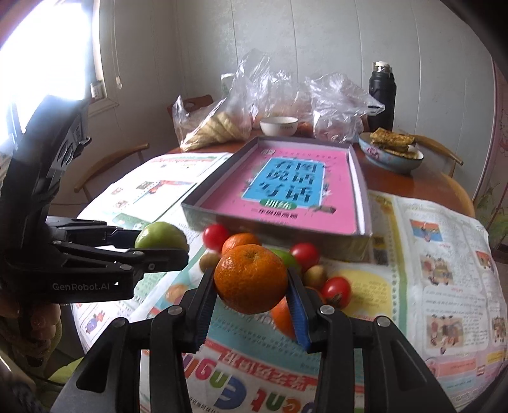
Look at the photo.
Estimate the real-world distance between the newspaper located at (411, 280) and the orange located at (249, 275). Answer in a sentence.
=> A string stretched from the newspaper located at (411, 280) to the orange located at (249, 275) would measure 19 centimetres.
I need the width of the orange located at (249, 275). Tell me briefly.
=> The orange located at (249, 275) has a width of 4 centimetres.
